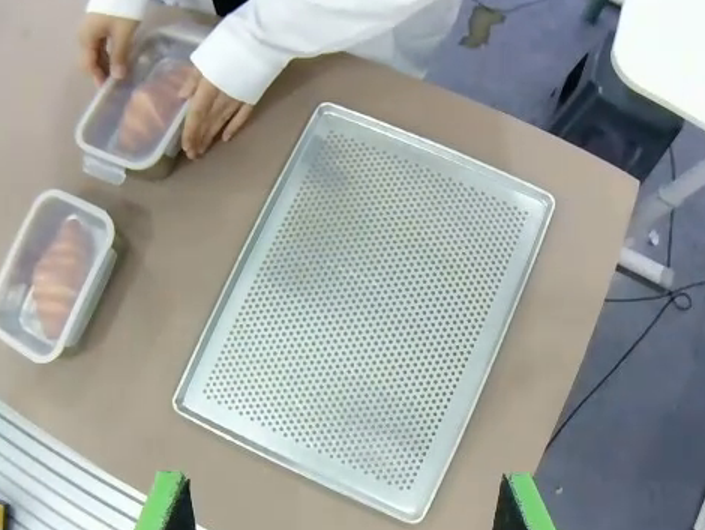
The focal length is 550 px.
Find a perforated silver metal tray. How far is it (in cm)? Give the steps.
Pixel: (368, 299)
Edges: (293, 470), (442, 145)
Span in pixels = sqrt((442 - 293)**2 + (470 - 145)**2) = 358 px
True span ~ 40.8 cm
Depth = focal length * true span / span in pixels = 550 * 40.8 / 358 = 62.7 cm
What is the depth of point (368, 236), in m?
0.613
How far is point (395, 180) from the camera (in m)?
0.619
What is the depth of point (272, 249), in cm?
61.7
